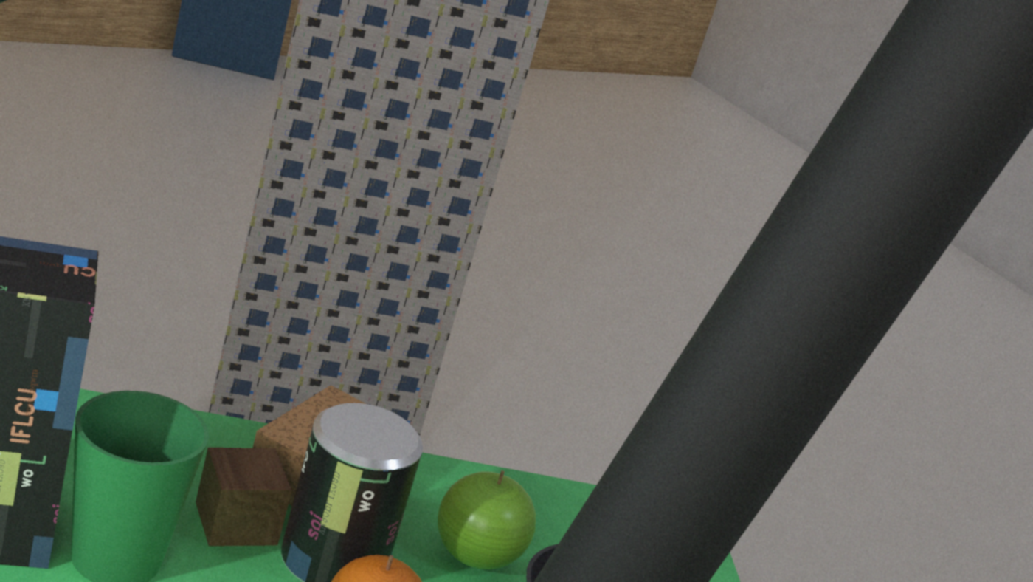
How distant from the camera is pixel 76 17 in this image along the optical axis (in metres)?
3.948

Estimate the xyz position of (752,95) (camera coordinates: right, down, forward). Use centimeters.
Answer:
(81.8, -67.7, 516.5)

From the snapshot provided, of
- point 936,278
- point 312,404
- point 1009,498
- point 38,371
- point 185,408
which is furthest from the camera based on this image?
point 936,278

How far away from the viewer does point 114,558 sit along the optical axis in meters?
0.928

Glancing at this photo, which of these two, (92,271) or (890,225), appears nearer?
(890,225)

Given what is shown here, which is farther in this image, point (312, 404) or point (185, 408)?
point (312, 404)

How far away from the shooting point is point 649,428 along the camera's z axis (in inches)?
24.40

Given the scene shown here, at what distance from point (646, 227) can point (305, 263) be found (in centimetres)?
164.7

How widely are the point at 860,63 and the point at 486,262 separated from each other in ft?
6.150

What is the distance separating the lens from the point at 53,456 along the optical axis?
90.0cm

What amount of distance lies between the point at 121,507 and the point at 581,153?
3.508 metres

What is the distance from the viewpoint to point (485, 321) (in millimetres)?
3219

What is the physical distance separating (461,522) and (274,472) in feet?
0.437

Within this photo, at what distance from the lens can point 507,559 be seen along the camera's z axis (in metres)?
1.044

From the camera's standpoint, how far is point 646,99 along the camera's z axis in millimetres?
5003

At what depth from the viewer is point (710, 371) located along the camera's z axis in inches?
23.40

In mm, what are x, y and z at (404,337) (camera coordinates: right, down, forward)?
(-193, 81, 2570)
